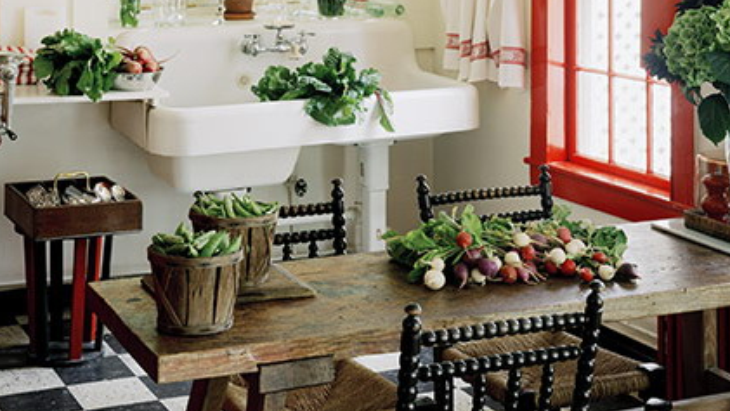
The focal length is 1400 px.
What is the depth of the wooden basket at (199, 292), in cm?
318.0
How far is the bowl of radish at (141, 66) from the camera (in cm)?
594.1
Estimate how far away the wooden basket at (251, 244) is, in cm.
350.2
